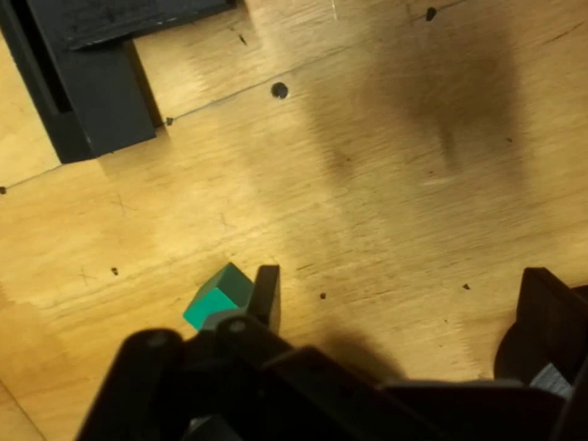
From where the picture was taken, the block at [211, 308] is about 27.4 cm away.
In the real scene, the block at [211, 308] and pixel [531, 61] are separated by 22.7 cm, point to point.
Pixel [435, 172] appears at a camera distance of 26.0 cm.
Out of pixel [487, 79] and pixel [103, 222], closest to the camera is pixel [487, 79].
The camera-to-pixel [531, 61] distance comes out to 23.2 cm.
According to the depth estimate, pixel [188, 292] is 31.3 cm from the camera.
